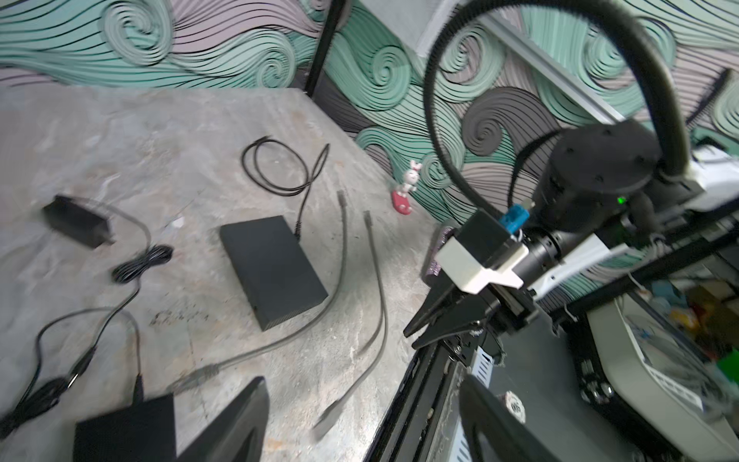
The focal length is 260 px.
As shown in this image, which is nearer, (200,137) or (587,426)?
(200,137)

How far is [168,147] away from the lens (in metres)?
0.46

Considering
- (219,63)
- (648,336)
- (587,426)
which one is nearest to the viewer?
(587,426)

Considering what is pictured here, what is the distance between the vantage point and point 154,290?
318mm

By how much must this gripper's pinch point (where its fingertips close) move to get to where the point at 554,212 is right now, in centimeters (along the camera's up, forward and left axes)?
(7.0, 11.4, -15.3)

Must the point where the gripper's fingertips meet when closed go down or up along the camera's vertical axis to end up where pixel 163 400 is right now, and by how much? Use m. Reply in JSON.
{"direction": "down", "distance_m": 0.094}

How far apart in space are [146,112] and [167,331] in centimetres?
40.4

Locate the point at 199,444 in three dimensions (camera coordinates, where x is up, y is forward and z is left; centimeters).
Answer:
(-4.7, 6.3, 4.0)

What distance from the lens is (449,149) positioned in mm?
751

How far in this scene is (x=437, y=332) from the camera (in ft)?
0.78

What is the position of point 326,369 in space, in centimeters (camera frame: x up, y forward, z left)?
(-17.1, 36.1, 5.3)

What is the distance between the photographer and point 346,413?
341 millimetres

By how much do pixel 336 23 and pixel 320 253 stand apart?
691 mm

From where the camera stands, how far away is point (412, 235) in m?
0.66

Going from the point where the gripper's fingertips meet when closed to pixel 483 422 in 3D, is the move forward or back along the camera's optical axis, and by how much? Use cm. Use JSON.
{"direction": "back", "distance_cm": 1.8}

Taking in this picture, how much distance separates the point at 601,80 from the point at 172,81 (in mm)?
922

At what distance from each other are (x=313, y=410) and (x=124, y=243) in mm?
314

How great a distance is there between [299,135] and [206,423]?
1.949 feet

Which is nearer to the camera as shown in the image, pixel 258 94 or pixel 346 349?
pixel 346 349

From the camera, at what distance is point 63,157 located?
14.18 inches

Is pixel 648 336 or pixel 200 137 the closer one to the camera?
pixel 200 137

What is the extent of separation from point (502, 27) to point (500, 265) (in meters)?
0.65

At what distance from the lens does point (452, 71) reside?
675mm

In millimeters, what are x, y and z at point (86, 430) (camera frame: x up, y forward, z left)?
(-149, 214, 230)

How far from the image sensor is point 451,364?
1.547ft

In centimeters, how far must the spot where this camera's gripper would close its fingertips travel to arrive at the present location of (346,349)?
32.0

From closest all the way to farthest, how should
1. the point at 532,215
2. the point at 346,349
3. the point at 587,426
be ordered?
1. the point at 532,215
2. the point at 346,349
3. the point at 587,426
